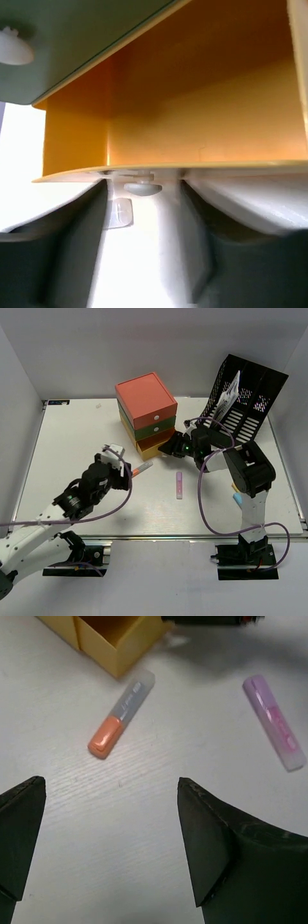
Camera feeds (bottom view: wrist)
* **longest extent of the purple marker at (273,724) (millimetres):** 118
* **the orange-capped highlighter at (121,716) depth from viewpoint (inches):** 12.7
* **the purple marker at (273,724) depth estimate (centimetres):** 32.5
